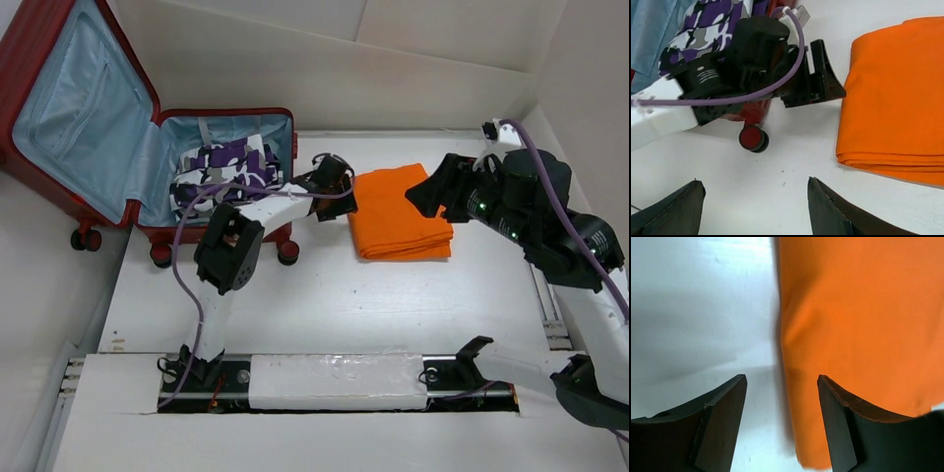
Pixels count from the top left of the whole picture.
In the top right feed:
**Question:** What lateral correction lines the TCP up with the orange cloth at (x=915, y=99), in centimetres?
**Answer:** right: 26.9

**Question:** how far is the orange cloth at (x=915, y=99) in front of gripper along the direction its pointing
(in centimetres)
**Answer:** 28.5

